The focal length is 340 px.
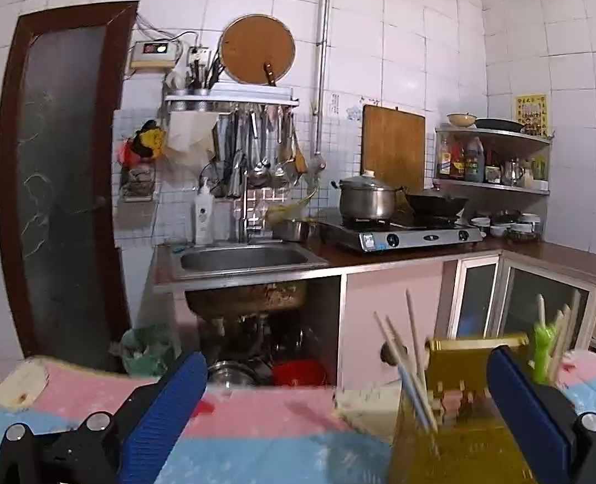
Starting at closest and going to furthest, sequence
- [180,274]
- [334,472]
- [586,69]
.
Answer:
[334,472]
[180,274]
[586,69]

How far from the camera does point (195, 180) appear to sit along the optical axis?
57.52 inches

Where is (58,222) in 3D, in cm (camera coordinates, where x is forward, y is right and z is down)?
(127.6, -109.7, -10.0)

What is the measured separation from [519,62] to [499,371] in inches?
99.01

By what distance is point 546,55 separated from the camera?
5.004 feet

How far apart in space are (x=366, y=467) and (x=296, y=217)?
136.9cm

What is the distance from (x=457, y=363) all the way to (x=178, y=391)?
0.26m

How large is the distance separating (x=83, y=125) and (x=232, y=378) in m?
1.25

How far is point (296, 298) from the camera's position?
1190 mm

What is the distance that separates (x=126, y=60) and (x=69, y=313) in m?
1.18

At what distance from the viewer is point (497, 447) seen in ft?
0.66

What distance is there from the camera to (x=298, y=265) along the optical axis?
3.713ft

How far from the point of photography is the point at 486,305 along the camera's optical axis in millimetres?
1521

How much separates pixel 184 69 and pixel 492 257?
167.3cm

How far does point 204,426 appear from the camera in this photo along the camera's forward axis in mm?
367

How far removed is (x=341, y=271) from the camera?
1139mm

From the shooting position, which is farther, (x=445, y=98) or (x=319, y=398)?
(x=445, y=98)

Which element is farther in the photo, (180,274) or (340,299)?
(340,299)

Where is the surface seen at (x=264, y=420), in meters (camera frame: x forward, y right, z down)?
(0.384, -0.047, 0.219)

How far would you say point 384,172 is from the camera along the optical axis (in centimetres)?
179.0

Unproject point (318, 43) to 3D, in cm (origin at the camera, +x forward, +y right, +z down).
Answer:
(153.6, 7.5, -101.4)

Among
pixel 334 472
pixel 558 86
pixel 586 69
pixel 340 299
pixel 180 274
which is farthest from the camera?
pixel 558 86

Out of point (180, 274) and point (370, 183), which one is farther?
point (370, 183)
